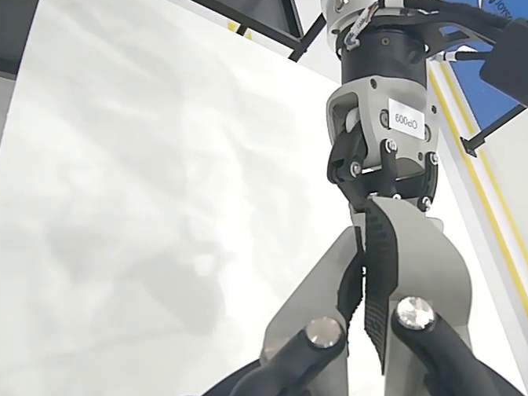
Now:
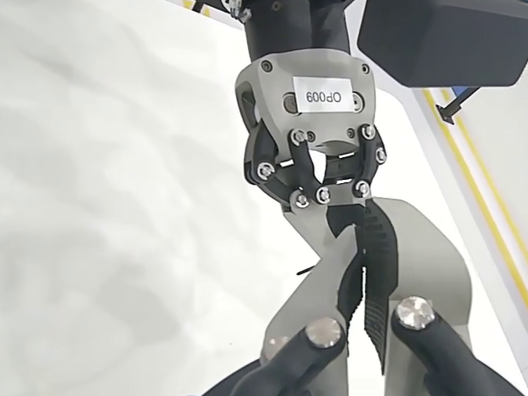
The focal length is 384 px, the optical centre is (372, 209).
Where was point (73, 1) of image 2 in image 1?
[141, 21]
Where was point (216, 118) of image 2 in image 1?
[259, 138]
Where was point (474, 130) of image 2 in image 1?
[496, 164]
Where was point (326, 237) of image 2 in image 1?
hidden
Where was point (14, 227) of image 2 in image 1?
[74, 226]
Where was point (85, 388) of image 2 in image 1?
[124, 386]
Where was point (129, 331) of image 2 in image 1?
[168, 334]
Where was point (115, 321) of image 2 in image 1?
[156, 324]
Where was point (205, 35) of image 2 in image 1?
[255, 60]
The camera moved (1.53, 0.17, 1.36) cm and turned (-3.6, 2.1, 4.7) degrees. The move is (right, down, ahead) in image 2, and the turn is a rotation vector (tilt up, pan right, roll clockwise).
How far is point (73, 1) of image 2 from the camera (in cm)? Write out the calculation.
In image 1: (141, 21)
Lens distortion: too large to triangulate
Depth ≈ 34.4 cm
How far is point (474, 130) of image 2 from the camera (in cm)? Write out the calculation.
In image 1: (496, 164)
Lens distortion: small
Without the rotation = (496, 164) rotated by (3.6, -2.1, -4.7) degrees = (477, 131)
Parallax in x = 477 − 474 = 3 px, too small to triangulate
Depth ≈ 166.7 cm
